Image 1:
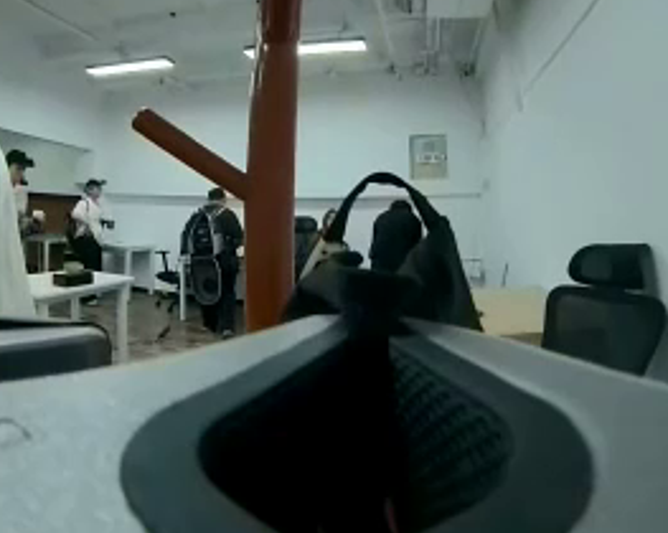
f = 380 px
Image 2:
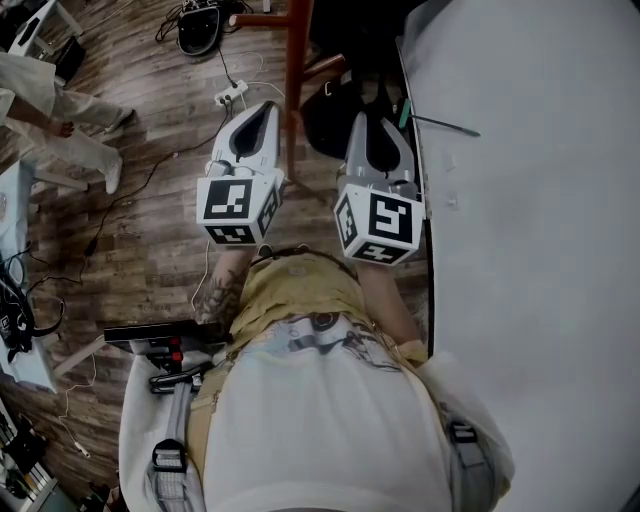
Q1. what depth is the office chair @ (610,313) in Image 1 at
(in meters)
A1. About 1.17 m.

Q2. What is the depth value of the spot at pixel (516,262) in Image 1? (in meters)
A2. Its depth is about 3.14 m.

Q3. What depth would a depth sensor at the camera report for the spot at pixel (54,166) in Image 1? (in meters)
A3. 4.96 m from the camera.

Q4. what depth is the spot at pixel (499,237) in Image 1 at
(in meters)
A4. Depth: 3.82 m.

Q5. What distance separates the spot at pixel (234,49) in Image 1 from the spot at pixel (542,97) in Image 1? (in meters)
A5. About 3.74 m.

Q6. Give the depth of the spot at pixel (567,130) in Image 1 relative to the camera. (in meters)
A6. It's roughly 1.80 m from the lens.

